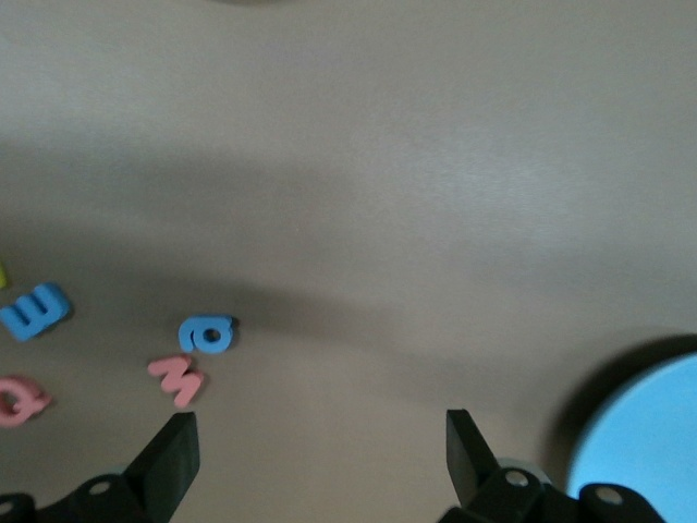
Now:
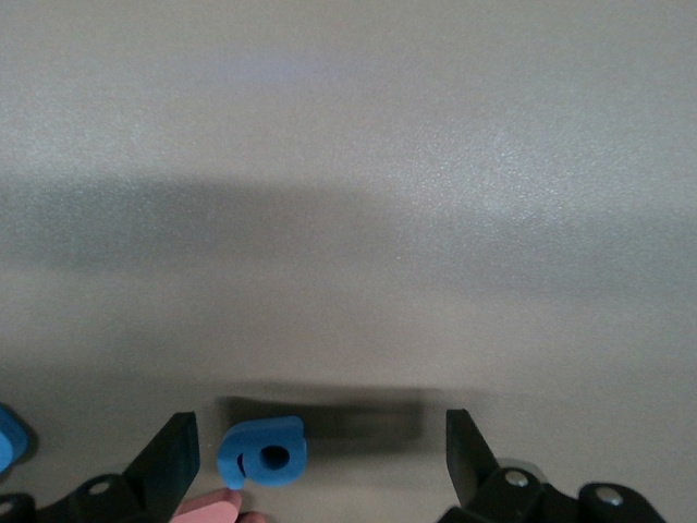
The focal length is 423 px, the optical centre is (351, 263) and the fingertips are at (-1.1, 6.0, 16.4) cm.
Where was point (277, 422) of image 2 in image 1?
[214, 317]
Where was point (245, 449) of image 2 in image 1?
[195, 328]
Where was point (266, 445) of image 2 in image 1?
[207, 328]
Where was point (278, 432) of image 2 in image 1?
[215, 322]
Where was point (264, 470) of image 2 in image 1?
[205, 343]
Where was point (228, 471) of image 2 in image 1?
[184, 340]
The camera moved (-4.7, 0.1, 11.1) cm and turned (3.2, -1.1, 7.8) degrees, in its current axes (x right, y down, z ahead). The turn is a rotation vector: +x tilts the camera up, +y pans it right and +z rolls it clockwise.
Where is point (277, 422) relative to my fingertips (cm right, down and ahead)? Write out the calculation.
In image 1: (214, 317)
Lens distortion: small
With the camera's turn undone = (214, 317) rotated by (-3.2, 1.1, -7.8) degrees = (232, 358)
Parallax in y = 358 - 422 = -64 px
Pixels from centre = 358 - 263 = 95 px
Depth = (focal length * move down - pixels from centre * move ahead) / parallax = (423 * 0.1 - 95 * 11.1) / (-64) = (42.3 - 1054.5) / (-64) = -1012.2 / (-64) = 15.8 cm
Right of the camera = (x - centre x) * depth / focal length = (277 - 351) * 15.8 / 423 = -2.8 cm
Down from the camera = (y - centre y) * depth / focal length = (422 - 263) * 15.8 / 423 = 5.9 cm
Offset = (right, down, depth) - fingertips = (-2.8, 5.9, 15.8) - (-1.1, 6.0, 16.4) = (-1.7, -0.1, -0.6) cm
Between the fingers? yes
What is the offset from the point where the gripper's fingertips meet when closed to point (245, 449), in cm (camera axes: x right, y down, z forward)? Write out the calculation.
In image 1: (195, 328)
Lens distortion: small
With the camera's turn undone = (195, 328) rotated by (-3.2, 1.1, -7.8) degrees = (214, 372)
Parallax in y = 372 - 449 = -77 px
Pixels from centre = 372 - 263 = 109 px
Depth = (focal length * move down - pixels from centre * move ahead) / parallax = (423 * 0.1 - 109 * 11.1) / (-77) = (42.3 - 1209.9) / (-77) = -1167.6 / (-77) = 15.2 cm
Right of the camera = (x - centre x) * depth / focal length = (245 - 351) * 15.2 / 423 = -3.8 cm
Down from the camera = (y - centre y) * depth / focal length = (449 - 263) * 15.2 / 423 = 6.7 cm
Offset = (right, down, depth) - fingertips = (-3.8, 6.7, 15.2) - (-1.1, 6.0, 16.4) = (-2.7, 0.7, -1.2) cm
Between the fingers? maybe
